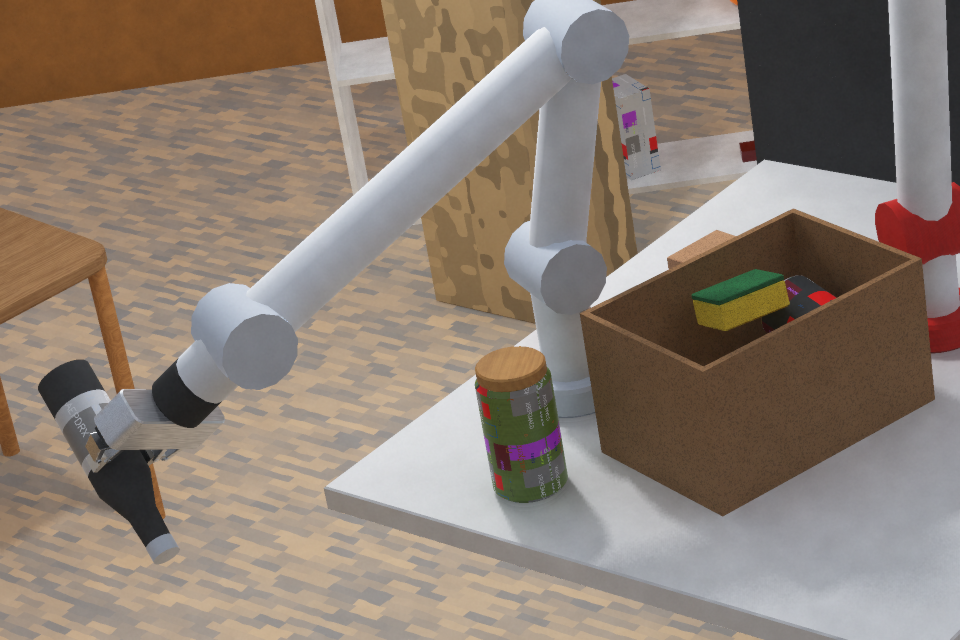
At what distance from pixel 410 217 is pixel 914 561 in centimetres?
61.3

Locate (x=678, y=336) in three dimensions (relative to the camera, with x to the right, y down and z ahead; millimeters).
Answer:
(213, 18, 3027)

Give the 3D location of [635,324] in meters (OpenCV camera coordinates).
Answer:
(0.165, 0.005, 2.984)

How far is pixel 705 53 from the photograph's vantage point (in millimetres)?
5580

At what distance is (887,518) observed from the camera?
9.245 ft

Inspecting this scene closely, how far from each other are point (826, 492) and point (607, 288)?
56.2cm

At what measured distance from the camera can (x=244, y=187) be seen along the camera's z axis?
5354 millimetres

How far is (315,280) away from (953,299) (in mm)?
738

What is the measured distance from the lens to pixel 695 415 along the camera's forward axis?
9.302 feet

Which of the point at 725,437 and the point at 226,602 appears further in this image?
the point at 226,602

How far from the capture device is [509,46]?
441.4 cm

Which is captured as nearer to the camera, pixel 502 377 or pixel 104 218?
pixel 502 377

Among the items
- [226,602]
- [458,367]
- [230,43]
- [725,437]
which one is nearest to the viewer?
[725,437]

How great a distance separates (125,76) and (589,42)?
3078 millimetres

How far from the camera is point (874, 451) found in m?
2.935

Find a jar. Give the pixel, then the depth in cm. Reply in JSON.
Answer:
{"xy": [520, 424], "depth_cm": 290.2}

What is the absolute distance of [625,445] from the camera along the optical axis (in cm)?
297.3

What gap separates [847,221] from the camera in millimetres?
3415
